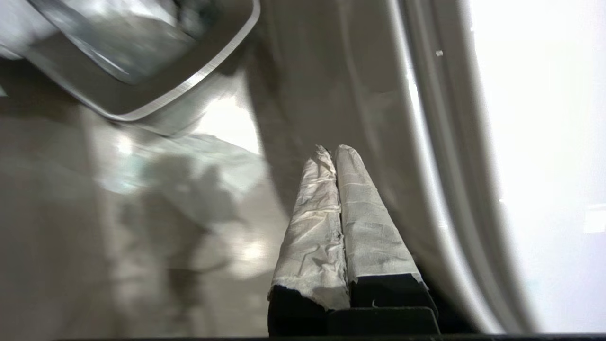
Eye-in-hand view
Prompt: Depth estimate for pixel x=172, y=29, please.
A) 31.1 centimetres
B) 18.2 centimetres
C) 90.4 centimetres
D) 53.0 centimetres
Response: A

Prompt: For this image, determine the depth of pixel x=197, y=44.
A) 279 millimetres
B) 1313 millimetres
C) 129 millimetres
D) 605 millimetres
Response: A

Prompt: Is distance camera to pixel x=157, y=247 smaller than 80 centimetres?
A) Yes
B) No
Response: A

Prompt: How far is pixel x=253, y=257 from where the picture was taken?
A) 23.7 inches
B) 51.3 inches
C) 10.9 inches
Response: A

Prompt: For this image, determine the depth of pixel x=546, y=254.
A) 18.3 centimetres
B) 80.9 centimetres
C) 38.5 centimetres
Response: A

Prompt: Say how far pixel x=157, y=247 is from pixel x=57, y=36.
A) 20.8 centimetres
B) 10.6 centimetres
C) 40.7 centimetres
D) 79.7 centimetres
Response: C

